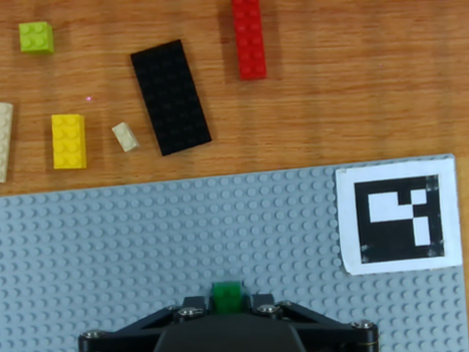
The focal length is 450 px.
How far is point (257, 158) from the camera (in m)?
0.279
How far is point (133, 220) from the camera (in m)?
0.280
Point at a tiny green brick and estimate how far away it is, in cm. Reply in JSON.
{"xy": [227, 294], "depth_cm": 26.7}
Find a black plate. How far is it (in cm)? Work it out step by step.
Position in the image: (169, 82)
Endpoints: (155, 47), (187, 149)
Apparent size = sqrt((187 - 155)^2 + (149 - 47)^2) = 107 px
Actual size ≈ 6.4 cm
Depth = focal length * actual size / apparent size = 450 * 6.4 / 107 = 26.9 cm
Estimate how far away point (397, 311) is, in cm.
27.9
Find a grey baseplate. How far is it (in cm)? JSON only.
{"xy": [107, 250], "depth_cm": 28.0}
